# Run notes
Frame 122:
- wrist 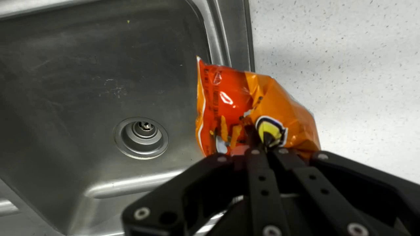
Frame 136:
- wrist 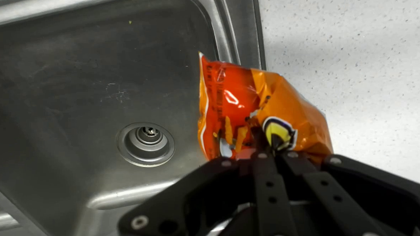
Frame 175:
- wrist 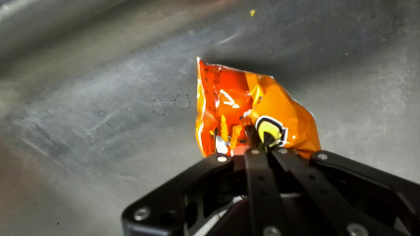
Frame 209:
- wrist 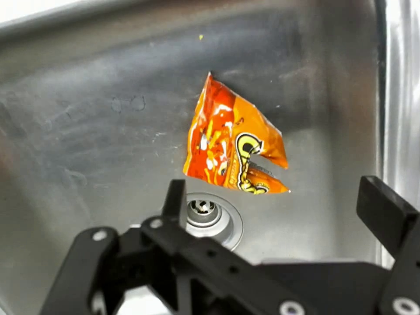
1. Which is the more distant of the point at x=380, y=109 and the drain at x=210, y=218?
Of the pair the point at x=380, y=109 and the drain at x=210, y=218, the one farther out is the drain at x=210, y=218.
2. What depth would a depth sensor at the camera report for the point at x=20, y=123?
The depth of the point at x=20, y=123 is 13.6 in.
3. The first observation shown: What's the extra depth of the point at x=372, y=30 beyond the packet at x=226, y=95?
The depth of the point at x=372, y=30 minus the depth of the packet at x=226, y=95 comes out to 5.0 in.
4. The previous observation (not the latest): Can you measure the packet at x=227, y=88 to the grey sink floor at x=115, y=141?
The straight-line distance between the packet at x=227, y=88 and the grey sink floor at x=115, y=141 is 5.7 in.
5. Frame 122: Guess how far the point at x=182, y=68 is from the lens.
The point at x=182, y=68 sits 16.6 in from the camera.
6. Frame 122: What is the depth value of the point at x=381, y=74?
The point at x=381, y=74 sits 12.3 in from the camera.
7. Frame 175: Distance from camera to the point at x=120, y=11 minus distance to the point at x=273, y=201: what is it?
The extra depth of the point at x=120, y=11 over the point at x=273, y=201 is 3.6 in.
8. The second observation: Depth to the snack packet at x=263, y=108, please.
The z-distance from the camera to the snack packet at x=263, y=108 is 5.8 in.
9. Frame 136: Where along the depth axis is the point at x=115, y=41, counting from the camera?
The camera depth at the point at x=115, y=41 is 15.7 in.
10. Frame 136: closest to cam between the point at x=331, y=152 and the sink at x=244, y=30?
Comparing the point at x=331, y=152 with the sink at x=244, y=30, the nearer to the camera is the point at x=331, y=152.
